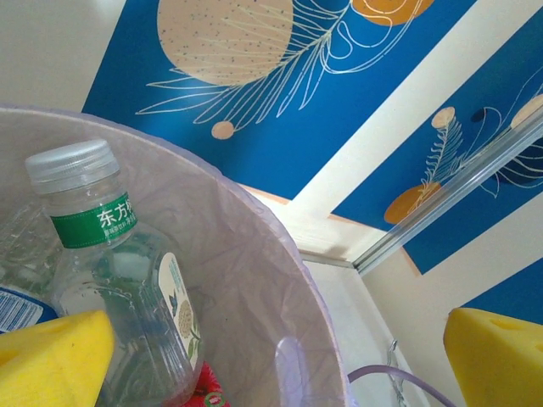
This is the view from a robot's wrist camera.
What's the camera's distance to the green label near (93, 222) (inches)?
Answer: 6.7 in
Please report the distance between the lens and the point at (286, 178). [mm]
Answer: 653 mm
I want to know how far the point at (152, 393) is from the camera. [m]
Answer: 0.195 m
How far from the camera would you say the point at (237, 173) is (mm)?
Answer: 602 mm
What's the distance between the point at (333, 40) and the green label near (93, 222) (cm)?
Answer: 42.5 cm
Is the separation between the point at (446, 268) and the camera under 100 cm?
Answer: yes
